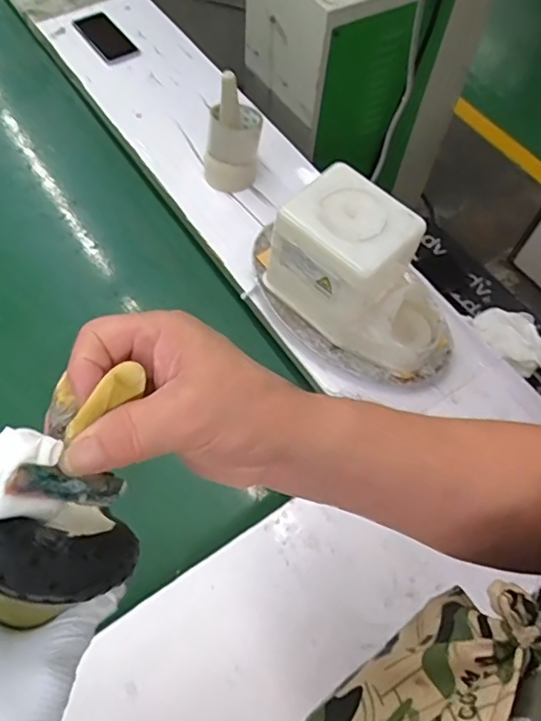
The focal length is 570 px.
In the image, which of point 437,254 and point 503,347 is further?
point 437,254

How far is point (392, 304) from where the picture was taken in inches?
28.63

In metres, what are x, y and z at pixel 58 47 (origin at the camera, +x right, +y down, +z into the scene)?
(-0.428, -0.632, 1.114)

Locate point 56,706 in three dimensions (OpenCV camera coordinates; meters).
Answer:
(-0.118, 0.190, 0.315)

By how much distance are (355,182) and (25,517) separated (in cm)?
58.4

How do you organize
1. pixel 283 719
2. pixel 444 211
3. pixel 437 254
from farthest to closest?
pixel 444 211, pixel 437 254, pixel 283 719

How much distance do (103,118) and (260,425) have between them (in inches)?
38.07

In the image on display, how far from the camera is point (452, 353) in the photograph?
0.789m

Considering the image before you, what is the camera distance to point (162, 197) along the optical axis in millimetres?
961

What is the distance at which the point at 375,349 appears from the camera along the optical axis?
30.15 inches

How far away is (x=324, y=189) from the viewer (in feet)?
2.310

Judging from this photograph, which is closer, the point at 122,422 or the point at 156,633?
the point at 122,422

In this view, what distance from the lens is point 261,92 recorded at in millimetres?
1343

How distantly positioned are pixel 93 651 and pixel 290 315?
0.475 metres

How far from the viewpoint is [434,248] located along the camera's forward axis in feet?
3.374

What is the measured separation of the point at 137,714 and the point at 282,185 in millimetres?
771

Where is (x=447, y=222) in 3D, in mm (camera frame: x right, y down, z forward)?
(607, -473, 1938)

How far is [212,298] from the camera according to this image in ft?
2.839

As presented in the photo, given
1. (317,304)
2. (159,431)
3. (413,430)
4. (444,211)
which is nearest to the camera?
(159,431)

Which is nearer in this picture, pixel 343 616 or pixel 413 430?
pixel 413 430

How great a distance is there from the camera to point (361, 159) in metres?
1.618

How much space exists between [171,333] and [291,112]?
1.158 metres

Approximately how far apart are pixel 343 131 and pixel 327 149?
9.0cm
